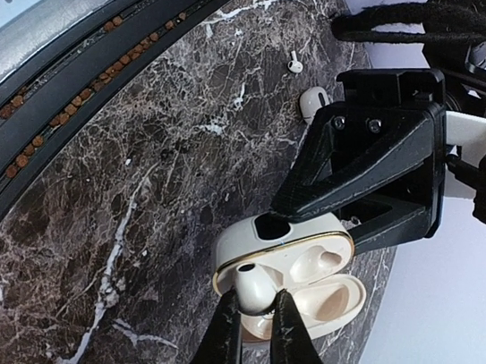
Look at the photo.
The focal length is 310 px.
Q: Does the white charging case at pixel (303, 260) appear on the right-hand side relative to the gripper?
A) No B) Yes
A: B)
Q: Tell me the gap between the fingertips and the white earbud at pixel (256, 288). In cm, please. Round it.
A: 1 cm
